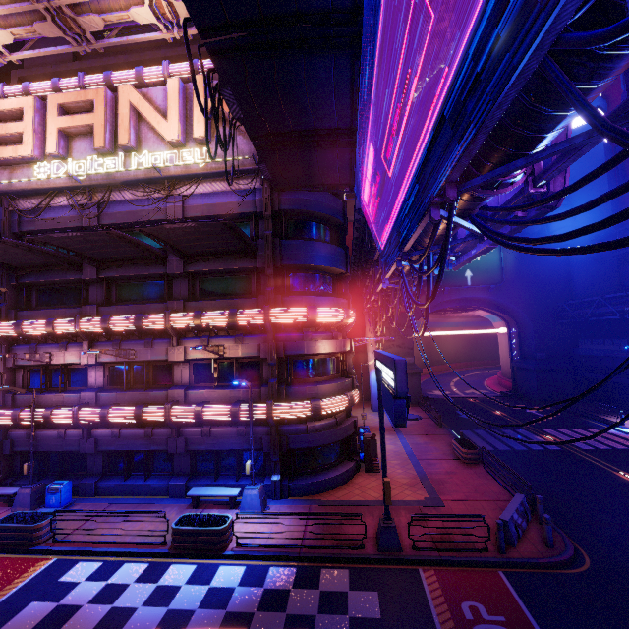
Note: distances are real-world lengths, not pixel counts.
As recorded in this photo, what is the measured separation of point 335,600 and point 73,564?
9870mm

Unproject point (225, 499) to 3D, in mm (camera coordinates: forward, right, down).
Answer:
(15641, -4423, 9213)

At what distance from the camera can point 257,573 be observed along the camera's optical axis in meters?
10.9

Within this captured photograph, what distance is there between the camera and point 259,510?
14211 millimetres

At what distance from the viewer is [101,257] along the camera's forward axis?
16.8 metres

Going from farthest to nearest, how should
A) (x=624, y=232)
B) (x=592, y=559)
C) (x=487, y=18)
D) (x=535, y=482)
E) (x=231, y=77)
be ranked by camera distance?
(x=624, y=232), (x=535, y=482), (x=592, y=559), (x=231, y=77), (x=487, y=18)

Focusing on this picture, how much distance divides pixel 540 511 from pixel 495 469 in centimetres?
596

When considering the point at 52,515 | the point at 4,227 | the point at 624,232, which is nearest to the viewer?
the point at 52,515

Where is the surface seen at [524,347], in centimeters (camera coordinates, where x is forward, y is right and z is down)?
(3728, 2487, 390)

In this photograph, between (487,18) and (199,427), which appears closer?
(487,18)

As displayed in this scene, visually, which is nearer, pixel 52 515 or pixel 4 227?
pixel 52 515

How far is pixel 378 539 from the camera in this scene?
11.6 m

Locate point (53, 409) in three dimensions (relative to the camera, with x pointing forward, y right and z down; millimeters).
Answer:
(16422, -13625, 4952)

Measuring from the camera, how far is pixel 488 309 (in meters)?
40.2

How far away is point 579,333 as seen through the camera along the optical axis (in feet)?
114

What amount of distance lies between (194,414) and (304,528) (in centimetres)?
719

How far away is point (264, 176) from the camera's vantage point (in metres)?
15.0

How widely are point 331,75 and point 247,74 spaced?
2.51 metres

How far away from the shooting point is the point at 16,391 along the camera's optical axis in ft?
51.2

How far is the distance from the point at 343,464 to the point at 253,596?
842cm

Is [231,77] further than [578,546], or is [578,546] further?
[578,546]

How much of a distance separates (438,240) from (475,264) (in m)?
29.4

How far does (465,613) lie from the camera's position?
29.4 feet
